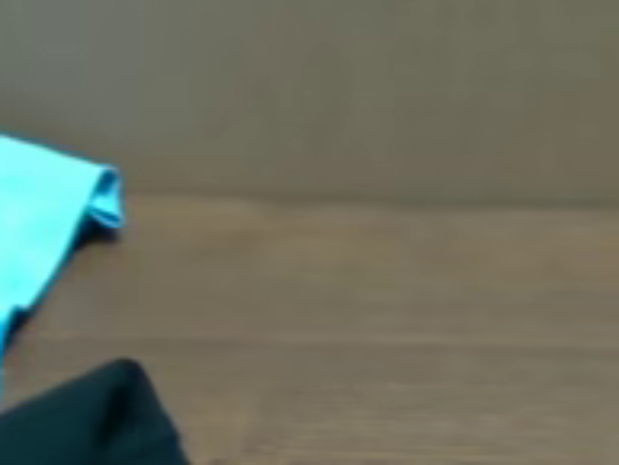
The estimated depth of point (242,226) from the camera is twenty-four inches.
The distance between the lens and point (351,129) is twenty-four inches.
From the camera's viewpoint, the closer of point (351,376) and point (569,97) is point (351,376).
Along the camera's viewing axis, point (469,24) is twenty-three inches out.
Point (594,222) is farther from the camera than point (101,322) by four inches.
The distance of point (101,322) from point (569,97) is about twelve inches.
